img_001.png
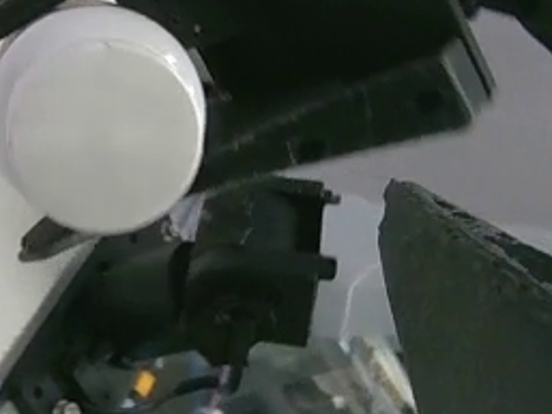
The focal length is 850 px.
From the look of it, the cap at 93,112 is 15.8 centimetres from the camera.
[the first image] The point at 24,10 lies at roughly 19.3 centimetres from the camera.
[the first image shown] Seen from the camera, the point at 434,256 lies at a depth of 12.8 centimetres.
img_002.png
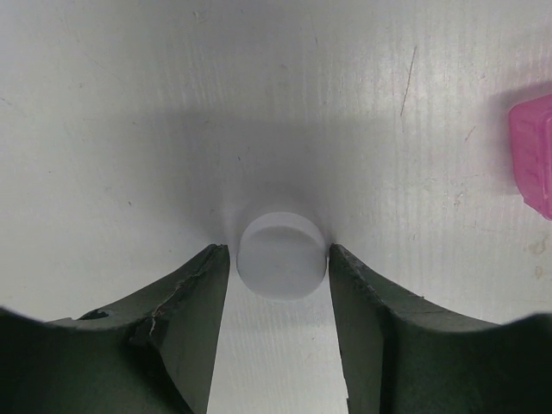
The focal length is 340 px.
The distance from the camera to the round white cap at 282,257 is 14.0 centimetres.
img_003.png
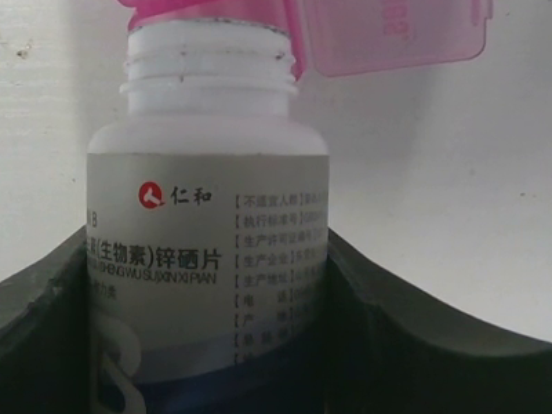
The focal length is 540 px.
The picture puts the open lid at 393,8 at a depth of 11.9 centimetres.
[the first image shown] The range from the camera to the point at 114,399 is 48.7 centimetres.
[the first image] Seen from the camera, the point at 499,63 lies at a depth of 70.2 centimetres.
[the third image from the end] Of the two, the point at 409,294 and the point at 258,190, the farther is the point at 258,190.
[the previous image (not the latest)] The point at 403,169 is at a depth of 13.4 centimetres.
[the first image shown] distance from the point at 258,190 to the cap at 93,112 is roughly 29.8 centimetres
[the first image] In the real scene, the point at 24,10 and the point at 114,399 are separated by 33.5 centimetres, point to point.
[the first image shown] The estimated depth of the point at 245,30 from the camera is 24.1 centimetres.
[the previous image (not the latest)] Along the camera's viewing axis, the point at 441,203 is 13.7 centimetres out.
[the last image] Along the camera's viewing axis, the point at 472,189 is 18.5 centimetres out.
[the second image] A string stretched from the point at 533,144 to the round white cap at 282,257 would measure 9.6 centimetres.
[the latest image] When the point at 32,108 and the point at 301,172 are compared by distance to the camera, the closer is the point at 301,172.
